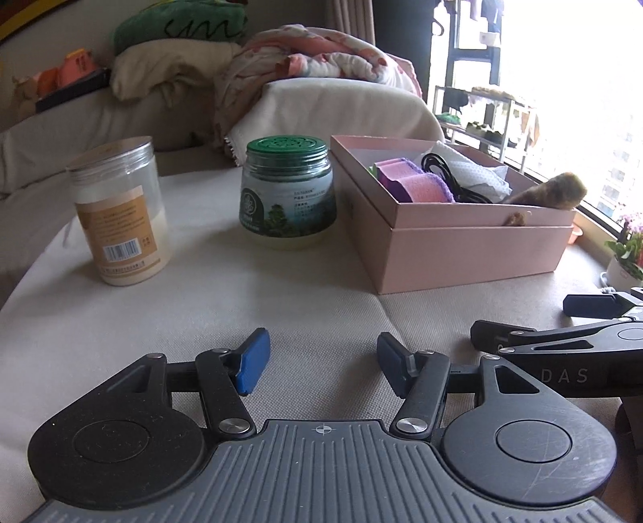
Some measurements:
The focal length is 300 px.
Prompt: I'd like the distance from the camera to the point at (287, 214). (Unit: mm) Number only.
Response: 232

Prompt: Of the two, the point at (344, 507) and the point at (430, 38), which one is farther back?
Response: point at (430, 38)

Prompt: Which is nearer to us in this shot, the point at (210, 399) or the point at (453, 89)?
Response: point at (210, 399)

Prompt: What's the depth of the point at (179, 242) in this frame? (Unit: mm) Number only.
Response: 260

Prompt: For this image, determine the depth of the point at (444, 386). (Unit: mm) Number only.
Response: 77

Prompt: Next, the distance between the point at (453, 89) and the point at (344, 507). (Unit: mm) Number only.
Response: 2790

